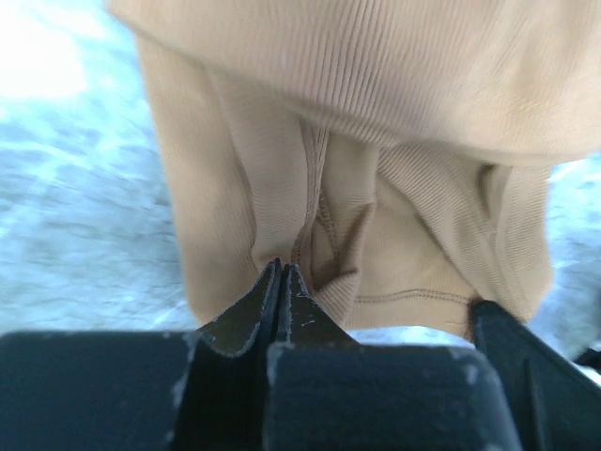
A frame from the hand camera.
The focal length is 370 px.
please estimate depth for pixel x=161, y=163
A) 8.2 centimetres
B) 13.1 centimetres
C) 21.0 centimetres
B) 13.1 centimetres
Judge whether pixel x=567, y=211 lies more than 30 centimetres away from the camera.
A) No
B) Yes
A) No
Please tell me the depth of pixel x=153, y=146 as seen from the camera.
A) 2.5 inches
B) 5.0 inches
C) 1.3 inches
B) 5.0 inches
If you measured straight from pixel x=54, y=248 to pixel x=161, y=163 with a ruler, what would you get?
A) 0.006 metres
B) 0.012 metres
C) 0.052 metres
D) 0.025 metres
C) 0.052 metres
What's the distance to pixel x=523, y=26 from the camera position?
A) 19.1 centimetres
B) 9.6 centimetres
B) 9.6 centimetres
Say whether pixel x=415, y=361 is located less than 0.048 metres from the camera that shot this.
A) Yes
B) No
A) Yes
